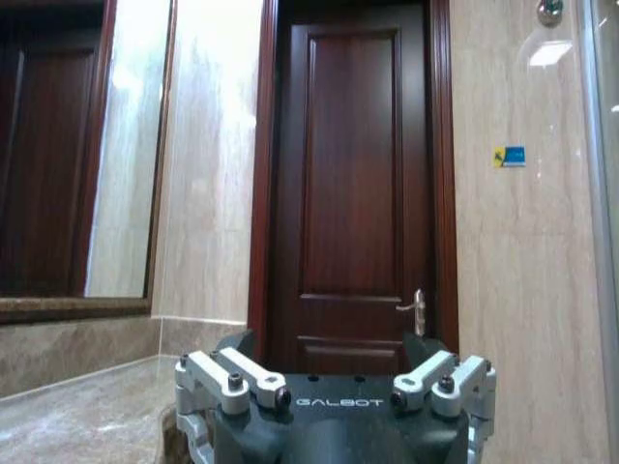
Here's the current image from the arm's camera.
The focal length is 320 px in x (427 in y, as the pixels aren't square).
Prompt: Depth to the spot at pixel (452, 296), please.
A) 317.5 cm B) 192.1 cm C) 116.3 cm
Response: C

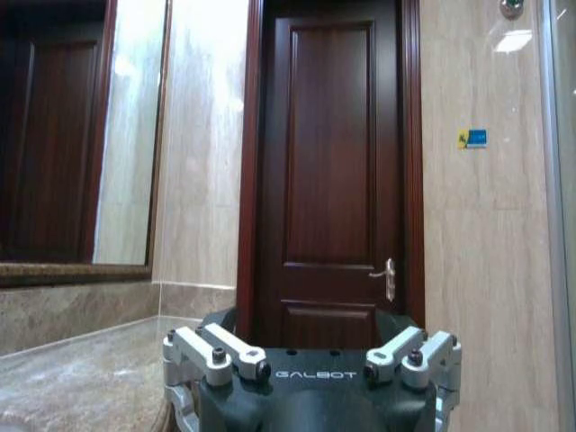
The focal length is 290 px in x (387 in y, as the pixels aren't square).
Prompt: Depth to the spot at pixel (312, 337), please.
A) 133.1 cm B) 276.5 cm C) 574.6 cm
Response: A

